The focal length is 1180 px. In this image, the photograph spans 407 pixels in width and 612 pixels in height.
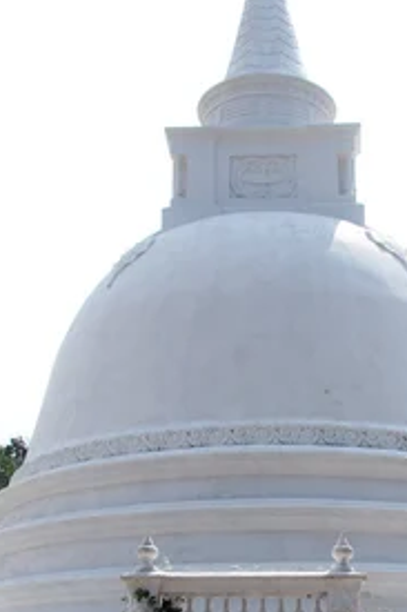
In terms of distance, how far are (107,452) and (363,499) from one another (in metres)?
4.04

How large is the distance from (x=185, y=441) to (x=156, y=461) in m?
0.54

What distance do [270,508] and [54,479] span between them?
389 centimetres

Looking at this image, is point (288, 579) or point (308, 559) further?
point (308, 559)

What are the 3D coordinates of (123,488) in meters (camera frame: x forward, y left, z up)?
(17.66, 1.21, -2.75)

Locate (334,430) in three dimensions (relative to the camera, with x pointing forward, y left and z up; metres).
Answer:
(17.44, -1.96, -1.85)

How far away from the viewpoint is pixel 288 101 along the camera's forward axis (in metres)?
24.1

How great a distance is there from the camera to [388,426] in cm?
1783

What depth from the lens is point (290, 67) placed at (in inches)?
973

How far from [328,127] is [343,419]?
7140 millimetres

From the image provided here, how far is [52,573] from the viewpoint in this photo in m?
17.4

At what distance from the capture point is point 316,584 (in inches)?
510

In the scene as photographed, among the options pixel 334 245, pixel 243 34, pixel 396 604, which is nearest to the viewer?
pixel 396 604

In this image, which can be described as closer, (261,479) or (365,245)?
(261,479)

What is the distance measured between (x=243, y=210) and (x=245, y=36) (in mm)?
4822

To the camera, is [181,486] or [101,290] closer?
[181,486]

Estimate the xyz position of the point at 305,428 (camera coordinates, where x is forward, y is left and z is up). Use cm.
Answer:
(1738, -152, -181)

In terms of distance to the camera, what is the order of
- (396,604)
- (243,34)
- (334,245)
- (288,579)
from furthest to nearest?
(243,34)
(334,245)
(396,604)
(288,579)

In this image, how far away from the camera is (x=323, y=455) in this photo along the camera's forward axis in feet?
55.9

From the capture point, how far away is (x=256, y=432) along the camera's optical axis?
1737 centimetres

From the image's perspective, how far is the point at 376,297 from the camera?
63.1 feet

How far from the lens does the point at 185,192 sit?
22975 mm

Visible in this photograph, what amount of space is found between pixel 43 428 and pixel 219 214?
523 centimetres
